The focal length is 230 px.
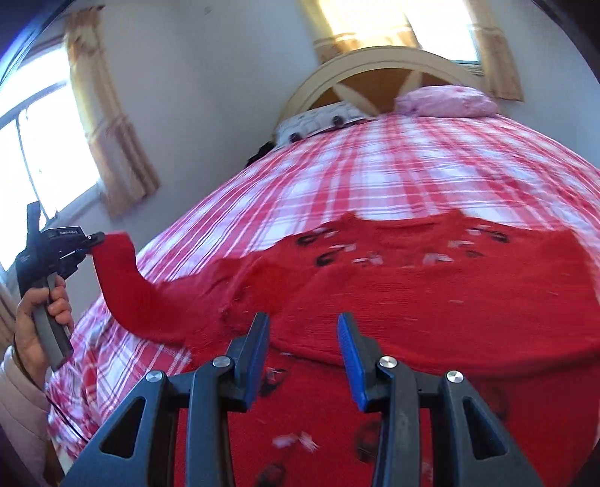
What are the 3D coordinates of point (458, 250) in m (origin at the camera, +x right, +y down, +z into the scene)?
(0.167, -0.008, 0.207)

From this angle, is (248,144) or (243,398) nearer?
(243,398)

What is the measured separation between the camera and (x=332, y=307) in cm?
20.8

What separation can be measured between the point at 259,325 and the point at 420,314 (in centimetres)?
13.2

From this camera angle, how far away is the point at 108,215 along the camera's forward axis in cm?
104.1

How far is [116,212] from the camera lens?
106.3cm

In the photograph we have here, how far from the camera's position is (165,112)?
127.9 cm

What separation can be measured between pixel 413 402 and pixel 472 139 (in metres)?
0.783

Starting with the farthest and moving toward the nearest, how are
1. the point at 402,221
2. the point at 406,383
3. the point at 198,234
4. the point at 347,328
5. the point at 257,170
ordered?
1. the point at 257,170
2. the point at 198,234
3. the point at 402,221
4. the point at 347,328
5. the point at 406,383

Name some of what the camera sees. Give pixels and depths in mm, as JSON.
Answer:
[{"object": "plaid bed", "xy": [375, 180], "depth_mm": 432}]

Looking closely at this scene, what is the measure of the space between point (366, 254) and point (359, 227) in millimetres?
54

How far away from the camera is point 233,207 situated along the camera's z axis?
1.912 ft

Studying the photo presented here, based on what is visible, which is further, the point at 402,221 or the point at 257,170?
the point at 257,170

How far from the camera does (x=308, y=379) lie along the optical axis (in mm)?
161

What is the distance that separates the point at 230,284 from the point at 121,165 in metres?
1.354

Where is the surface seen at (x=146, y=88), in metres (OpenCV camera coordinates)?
(-1.172, -1.278, 1.085)

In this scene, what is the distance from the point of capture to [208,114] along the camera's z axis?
1583 mm

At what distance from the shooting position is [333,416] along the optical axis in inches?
5.15
